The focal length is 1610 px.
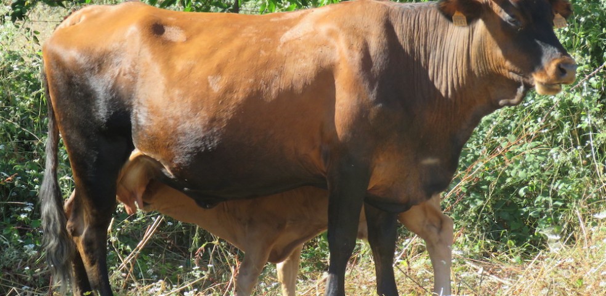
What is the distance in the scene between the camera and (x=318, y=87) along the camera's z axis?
936 centimetres

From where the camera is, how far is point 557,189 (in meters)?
14.1

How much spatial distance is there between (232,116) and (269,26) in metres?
0.74

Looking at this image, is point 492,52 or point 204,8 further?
point 204,8

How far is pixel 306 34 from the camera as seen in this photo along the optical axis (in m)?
9.71

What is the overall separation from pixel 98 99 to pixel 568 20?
21.9 feet

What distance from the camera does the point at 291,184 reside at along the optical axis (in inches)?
395

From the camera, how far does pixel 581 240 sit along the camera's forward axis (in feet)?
43.2

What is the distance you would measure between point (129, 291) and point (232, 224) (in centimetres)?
127

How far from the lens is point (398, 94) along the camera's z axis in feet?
30.6

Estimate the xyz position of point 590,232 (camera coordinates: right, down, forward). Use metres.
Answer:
(2.34, 0.68, 13.09)

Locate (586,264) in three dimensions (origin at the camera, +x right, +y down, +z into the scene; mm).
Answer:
(1943, 799, 11008)

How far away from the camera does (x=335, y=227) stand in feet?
31.3

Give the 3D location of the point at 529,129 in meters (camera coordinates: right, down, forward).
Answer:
(2.04, -0.17, 14.50)

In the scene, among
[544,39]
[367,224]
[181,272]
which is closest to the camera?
[544,39]

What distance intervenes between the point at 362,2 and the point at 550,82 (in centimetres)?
152

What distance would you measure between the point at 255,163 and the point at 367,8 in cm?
116

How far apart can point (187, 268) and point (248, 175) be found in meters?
4.16

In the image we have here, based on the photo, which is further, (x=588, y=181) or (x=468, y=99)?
(x=588, y=181)

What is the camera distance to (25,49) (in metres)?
17.3

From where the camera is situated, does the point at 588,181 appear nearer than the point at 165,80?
No

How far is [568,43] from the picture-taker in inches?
609

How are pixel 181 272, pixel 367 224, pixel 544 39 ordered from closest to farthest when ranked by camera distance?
1. pixel 544 39
2. pixel 367 224
3. pixel 181 272
